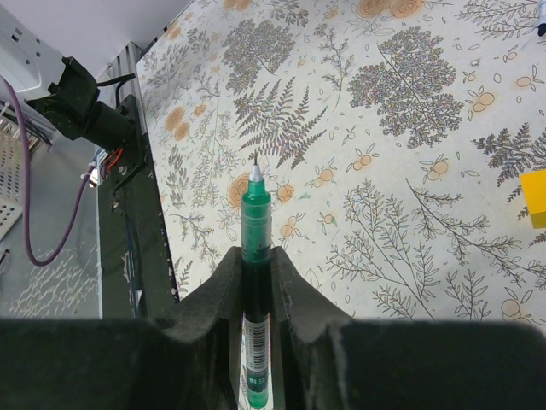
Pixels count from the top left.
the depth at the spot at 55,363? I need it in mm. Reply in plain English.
Somewhere near 31 millimetres.

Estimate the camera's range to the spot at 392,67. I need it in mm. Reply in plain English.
Close to 338 millimetres.

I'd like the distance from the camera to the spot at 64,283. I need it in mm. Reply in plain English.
Maybe 534 millimetres.

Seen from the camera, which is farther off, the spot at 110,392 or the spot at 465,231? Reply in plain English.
I'd go with the spot at 465,231.

